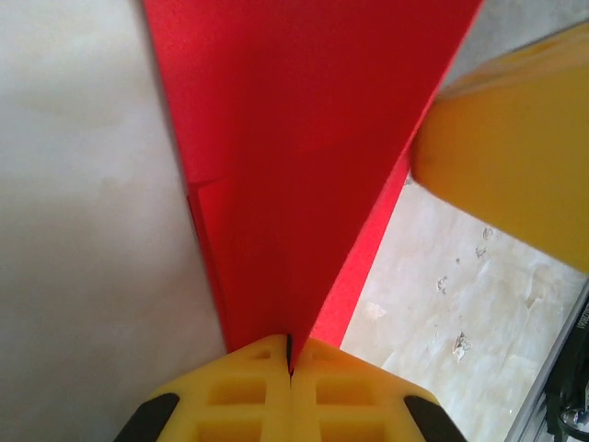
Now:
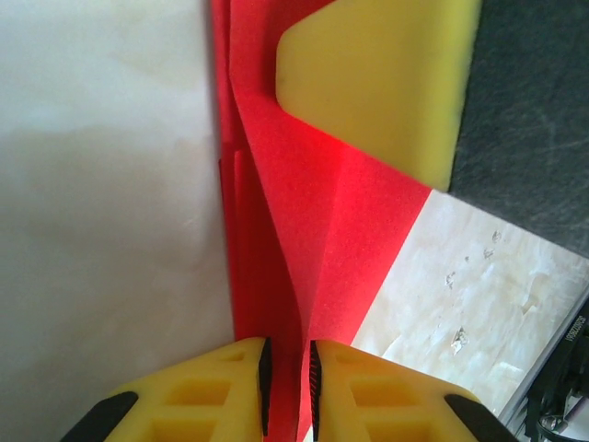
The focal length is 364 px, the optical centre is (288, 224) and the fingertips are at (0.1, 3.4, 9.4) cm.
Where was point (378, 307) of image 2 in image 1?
[364, 324]
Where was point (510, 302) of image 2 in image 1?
[512, 297]
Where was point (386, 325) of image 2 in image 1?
[377, 343]
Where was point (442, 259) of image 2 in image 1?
[430, 265]
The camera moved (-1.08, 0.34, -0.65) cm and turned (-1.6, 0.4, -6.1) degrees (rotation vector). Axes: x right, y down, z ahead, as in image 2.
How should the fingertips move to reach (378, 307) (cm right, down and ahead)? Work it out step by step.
Match in image 1: (364, 324)
Lens distortion: small
Without the rotation = (364, 324) rotated by (1.6, -0.4, 6.1) degrees = (350, 320)
Parallax in x = 350 - 378 = -28 px
Pixels from centre = 350 - 288 = 62 px
Depth = (focal length * move right - pixels from centre * move ahead) / parallax = (364 * (-1.08) - 62 * (-0.65)) / (-28) = (-393.12 - (-40.3)) / (-28) = -352.82 / (-28) = 12.6 cm
Right of the camera = (x - centre x) * depth / focal length = (378 - 288) * 12.6 / 364 = 3.1 cm
Down from the camera = (y - centre y) * depth / focal length = (307 - 224) * 12.6 / 364 = 2.9 cm
Offset = (right, down, depth) - fingertips = (3.1, 2.9, 12.6) - (0.1, 3.4, 9.4) = (3.0, -0.5, 3.2) cm
Would closing now pinch that exact spot? no
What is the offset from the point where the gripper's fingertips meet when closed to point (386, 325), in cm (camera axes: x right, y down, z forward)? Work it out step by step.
Match in image 1: (377, 343)
Lens distortion: small
Without the rotation = (377, 343) rotated by (1.6, -0.4, 6.1) degrees = (361, 340)
Parallax in x = 361 - 386 = -25 px
Pixels from centre = 361 - 288 = 73 px
Depth = (focal length * move right - pixels from centre * move ahead) / parallax = (364 * (-1.08) - 73 * (-0.65)) / (-25) = (-393.12 - (-47.45)) / (-25) = -345.67 / (-25) = 13.8 cm
Right of the camera = (x - centre x) * depth / focal length = (386 - 288) * 13.8 / 364 = 3.7 cm
Down from the camera = (y - centre y) * depth / focal length = (325 - 224) * 13.8 / 364 = 3.8 cm
Offset = (right, down, depth) - fingertips = (3.7, 3.8, 13.8) - (0.1, 3.4, 9.4) = (3.6, 0.4, 4.4) cm
Would closing now pinch that exact spot? no
